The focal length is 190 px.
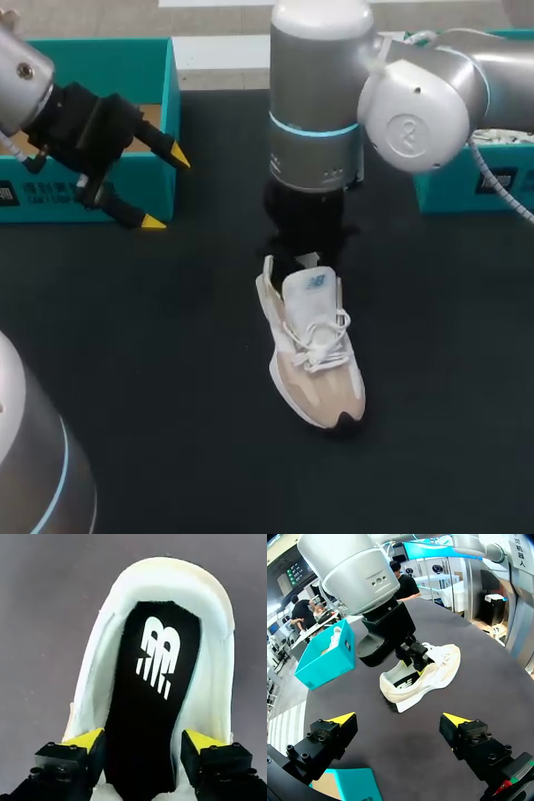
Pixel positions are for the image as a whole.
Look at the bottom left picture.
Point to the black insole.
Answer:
(154, 684)

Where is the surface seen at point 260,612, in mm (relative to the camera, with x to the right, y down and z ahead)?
(130, -57, 154)

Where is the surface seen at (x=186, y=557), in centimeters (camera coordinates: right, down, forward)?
(5.1, -10.9, 15.6)

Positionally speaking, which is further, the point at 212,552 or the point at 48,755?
the point at 212,552

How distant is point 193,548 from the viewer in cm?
15.2

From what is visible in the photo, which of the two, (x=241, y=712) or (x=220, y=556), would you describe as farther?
(x=241, y=712)

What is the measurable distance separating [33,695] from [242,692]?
0.246 meters

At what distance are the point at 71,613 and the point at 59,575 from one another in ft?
0.158

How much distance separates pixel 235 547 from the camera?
144mm

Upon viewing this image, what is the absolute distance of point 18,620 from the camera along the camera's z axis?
0.195m

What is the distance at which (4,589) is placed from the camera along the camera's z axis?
0.191 m

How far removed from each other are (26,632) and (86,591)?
0.090m

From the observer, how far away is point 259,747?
0.593 ft

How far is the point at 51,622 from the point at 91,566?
7.5cm

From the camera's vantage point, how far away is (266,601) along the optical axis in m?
0.150

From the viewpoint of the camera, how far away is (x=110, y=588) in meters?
0.173

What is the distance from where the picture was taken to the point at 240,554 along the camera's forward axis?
14.5 centimetres

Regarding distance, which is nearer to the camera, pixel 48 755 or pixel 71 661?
pixel 48 755
